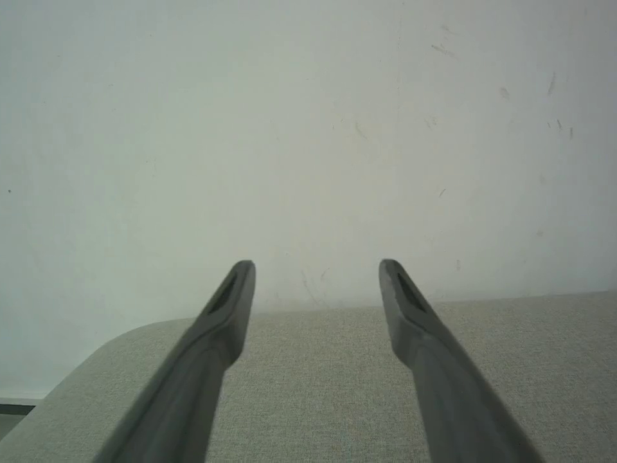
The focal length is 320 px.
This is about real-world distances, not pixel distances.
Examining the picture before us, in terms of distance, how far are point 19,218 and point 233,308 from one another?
75.1 cm

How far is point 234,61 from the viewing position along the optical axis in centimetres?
44.8

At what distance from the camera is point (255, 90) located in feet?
1.509

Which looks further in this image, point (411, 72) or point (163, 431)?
point (411, 72)

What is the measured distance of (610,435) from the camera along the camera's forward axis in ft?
0.663

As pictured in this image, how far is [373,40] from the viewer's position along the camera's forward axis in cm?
40.9

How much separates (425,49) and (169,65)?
0.362 metres

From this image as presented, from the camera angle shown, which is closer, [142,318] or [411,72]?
[411,72]

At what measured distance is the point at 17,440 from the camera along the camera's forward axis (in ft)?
1.049

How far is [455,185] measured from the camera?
0.473 metres

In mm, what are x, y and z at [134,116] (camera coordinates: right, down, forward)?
(-272, -180, 503)

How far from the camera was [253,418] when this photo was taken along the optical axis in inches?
11.20

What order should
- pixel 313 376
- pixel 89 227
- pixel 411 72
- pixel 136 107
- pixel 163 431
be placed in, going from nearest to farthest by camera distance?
pixel 163 431
pixel 313 376
pixel 411 72
pixel 136 107
pixel 89 227

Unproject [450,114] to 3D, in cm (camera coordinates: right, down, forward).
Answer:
(20.2, -16.5, 43.2)

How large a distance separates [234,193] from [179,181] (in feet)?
0.308

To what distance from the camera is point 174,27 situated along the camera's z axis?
1.448 feet

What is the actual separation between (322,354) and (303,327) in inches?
2.69

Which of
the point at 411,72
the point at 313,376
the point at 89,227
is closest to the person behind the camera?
the point at 313,376

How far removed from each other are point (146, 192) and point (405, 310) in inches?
22.48

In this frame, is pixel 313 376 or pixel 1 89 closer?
pixel 313 376

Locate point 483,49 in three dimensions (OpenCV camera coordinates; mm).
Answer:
(231, -241, 392)

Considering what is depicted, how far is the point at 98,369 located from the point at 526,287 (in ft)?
2.150

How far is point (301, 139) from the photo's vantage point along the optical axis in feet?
1.574
